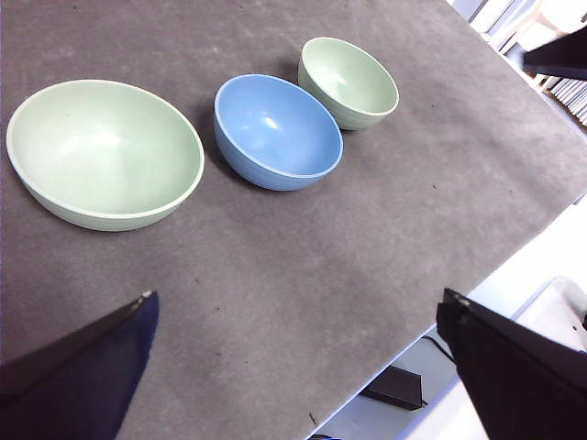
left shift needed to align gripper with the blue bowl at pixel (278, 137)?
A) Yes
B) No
A) Yes
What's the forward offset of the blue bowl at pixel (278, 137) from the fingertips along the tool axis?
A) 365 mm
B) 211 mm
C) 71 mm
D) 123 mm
A) 365 mm
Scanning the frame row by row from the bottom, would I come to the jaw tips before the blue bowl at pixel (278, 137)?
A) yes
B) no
A) yes
